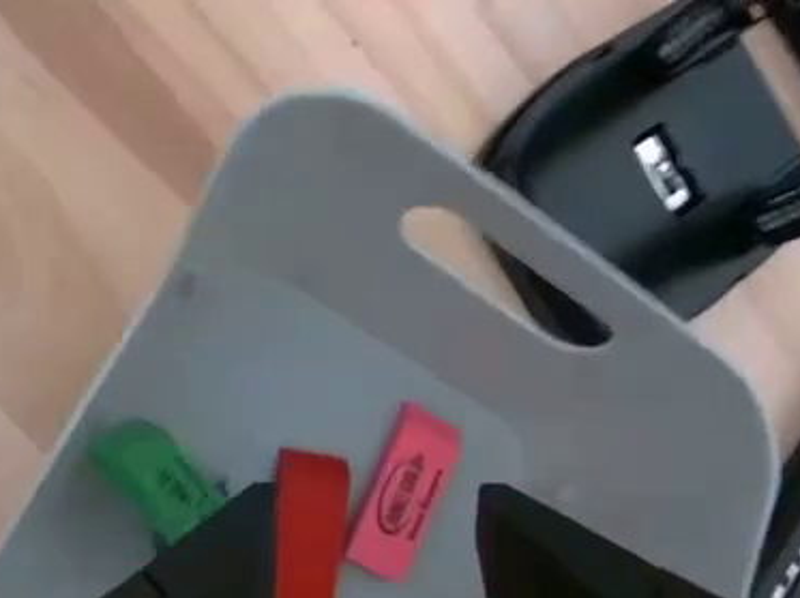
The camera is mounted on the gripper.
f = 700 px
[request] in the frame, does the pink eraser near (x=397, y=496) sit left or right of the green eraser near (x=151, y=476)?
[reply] right
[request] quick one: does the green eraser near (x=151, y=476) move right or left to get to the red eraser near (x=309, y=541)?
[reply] right
